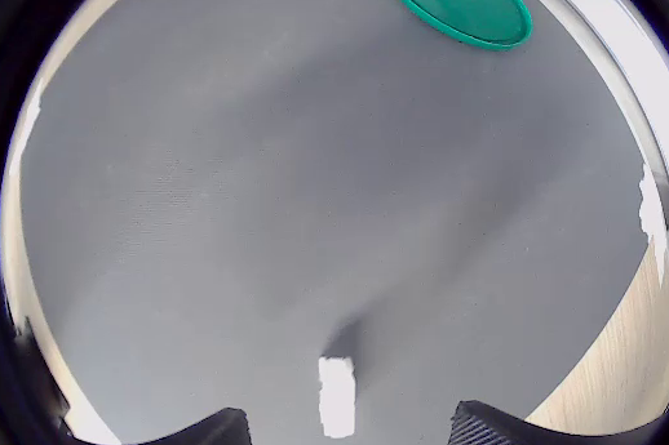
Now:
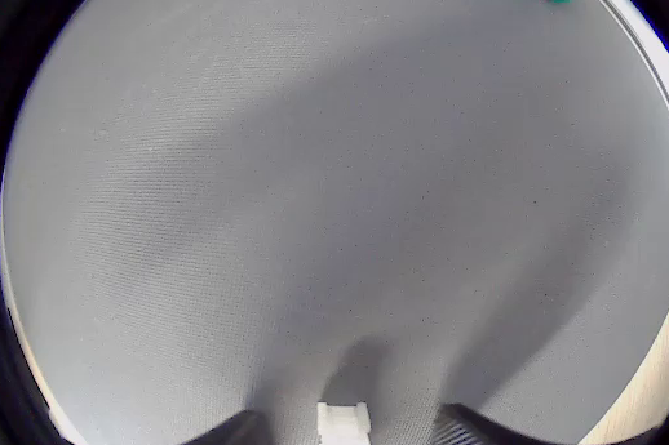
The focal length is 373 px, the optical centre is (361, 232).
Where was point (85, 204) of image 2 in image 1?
[149, 229]
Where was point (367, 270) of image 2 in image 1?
[351, 268]
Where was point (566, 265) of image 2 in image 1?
[489, 262]
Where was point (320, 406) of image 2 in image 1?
[321, 360]
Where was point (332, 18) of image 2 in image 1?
[324, 101]
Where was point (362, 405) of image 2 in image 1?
[348, 357]
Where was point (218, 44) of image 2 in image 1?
[246, 119]
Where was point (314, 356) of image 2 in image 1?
[320, 322]
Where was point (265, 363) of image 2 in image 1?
[289, 328]
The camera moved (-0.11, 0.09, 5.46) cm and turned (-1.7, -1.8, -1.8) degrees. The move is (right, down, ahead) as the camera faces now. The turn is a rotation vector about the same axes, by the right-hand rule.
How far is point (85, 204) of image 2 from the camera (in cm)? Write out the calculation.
Match in image 1: (149, 229)
Lens distortion: too large to triangulate
Estimated depth ≈ 7.1 cm
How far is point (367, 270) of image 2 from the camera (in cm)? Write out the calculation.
Match in image 1: (351, 268)
Lens distortion: small
Corrected for the turn = (351, 268) rotated by (1.7, 1.8, 1.8) degrees = (362, 257)
Disparity in y = 257 - 270 = -13 px
Pixels from centre = 257 - 232 = 25 px
Depth = (focal length × move down - pixels from centre × move ahead) / disparity = (373 × 0.09 - 25 × 5.46) / (-13) = (33.57 - 136.5) / (-13) = -102.93 / (-13) = 7.9 cm
